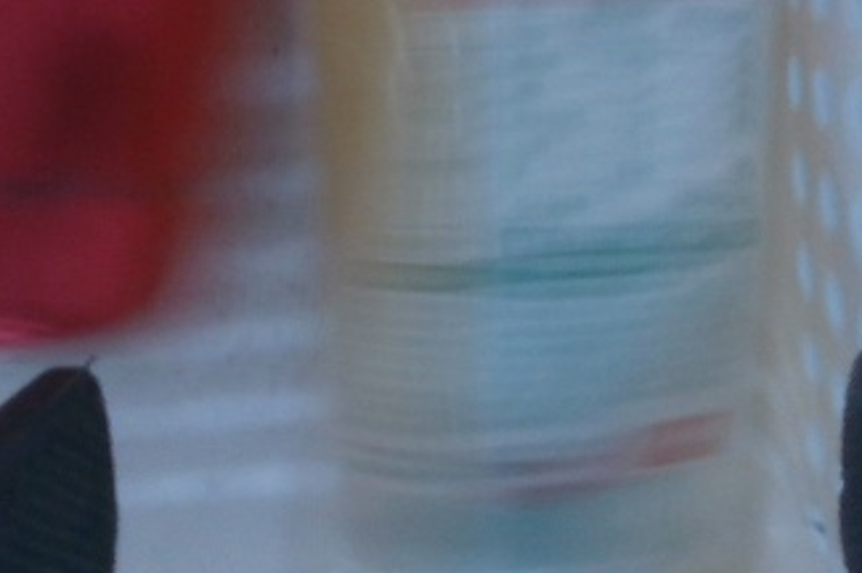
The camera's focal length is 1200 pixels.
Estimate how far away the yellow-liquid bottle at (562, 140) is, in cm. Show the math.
True span ≈ 7.6 cm
Endpoints: (324, 140), (762, 140)
Span in pixels = 762 − 324 = 438 px
Distance = focal length × true span / span in pixels = 1200 × 7.6 / 438 = 20.8 cm
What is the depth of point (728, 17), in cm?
20.1
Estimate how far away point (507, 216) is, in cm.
19.1
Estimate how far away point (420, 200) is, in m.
0.19
